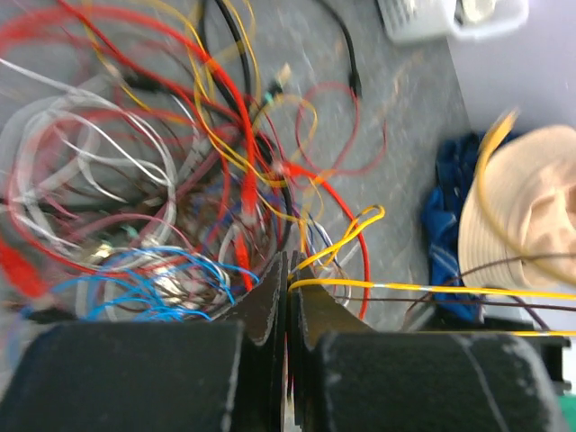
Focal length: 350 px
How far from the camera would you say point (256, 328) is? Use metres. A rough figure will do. 0.07 m
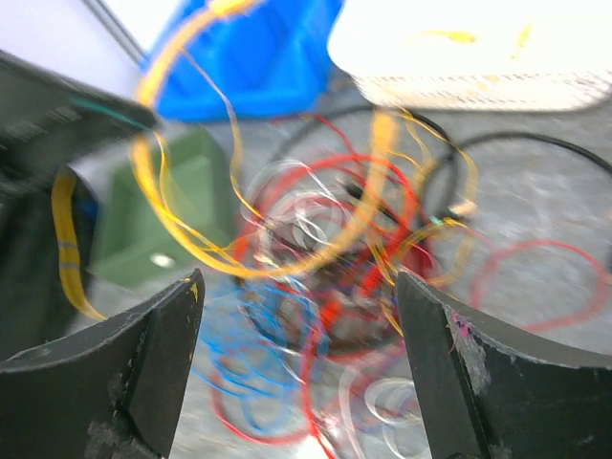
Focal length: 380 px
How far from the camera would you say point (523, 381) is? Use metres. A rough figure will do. 0.06 m
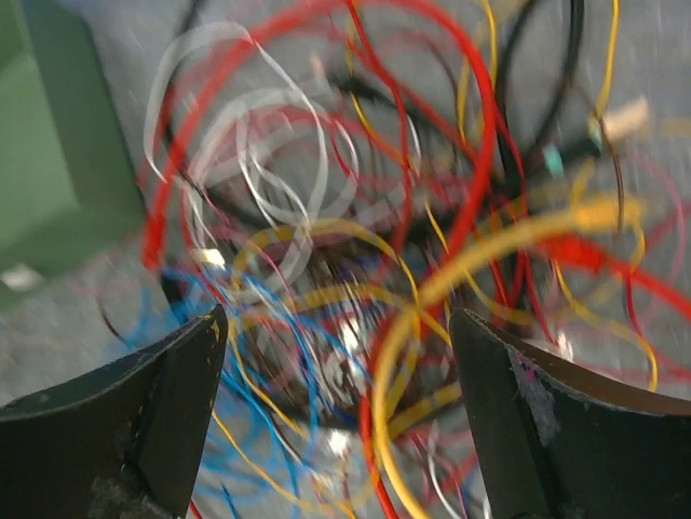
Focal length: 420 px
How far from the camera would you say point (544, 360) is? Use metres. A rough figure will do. 0.10 m
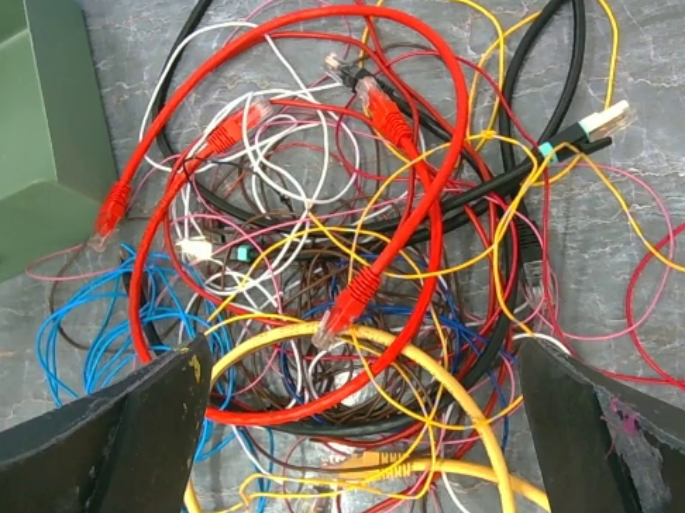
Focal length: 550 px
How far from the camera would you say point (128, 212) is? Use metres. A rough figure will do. 0.37 m
